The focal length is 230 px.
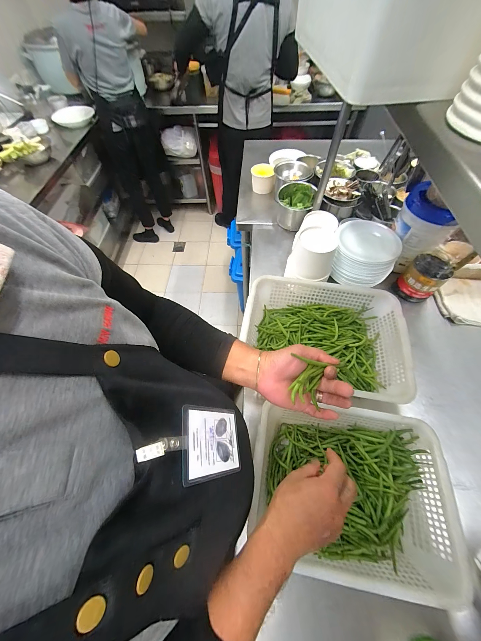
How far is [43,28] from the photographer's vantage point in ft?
3.688

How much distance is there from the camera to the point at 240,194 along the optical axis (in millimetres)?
986

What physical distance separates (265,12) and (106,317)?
1796 millimetres

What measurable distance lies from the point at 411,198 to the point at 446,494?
0.701 m

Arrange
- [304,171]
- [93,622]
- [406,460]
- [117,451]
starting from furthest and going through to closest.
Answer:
[304,171] > [406,460] > [117,451] > [93,622]

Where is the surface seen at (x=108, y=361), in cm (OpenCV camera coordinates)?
(-12.0, 3.8, 21.1)

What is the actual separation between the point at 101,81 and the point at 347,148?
4.129 feet

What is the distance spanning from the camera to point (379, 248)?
2.175ft

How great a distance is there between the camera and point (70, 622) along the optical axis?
0.139 meters

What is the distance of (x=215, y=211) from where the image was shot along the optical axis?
2018 millimetres

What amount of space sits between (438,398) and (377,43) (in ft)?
2.163

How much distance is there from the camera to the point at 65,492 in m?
0.161

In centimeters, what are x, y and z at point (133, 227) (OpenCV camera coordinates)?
(-86.2, -75.0, 186.5)

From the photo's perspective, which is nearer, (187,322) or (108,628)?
(108,628)

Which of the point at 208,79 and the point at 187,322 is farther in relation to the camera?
the point at 208,79

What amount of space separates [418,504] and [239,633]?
38.1 centimetres

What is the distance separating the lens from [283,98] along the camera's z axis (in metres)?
1.510

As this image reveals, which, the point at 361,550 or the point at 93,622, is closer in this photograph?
the point at 93,622

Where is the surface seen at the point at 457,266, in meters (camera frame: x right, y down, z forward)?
(0.558, -0.139, 0.593)

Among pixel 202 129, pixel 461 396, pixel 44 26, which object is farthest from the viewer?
pixel 202 129

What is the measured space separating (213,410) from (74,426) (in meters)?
0.159

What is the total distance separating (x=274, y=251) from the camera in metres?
0.831

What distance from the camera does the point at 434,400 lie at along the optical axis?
1.812ft
